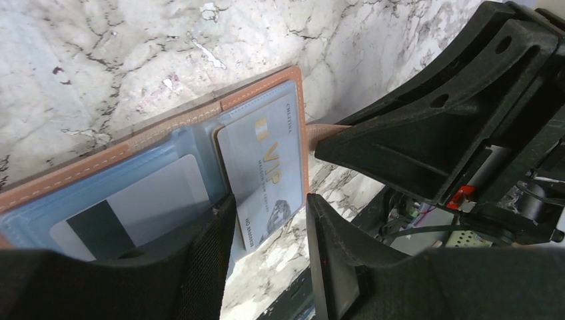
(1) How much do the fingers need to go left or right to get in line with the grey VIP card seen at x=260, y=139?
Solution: 0.2 inches left.
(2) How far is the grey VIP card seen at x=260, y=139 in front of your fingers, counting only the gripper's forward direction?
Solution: Around 1.1 inches to go.
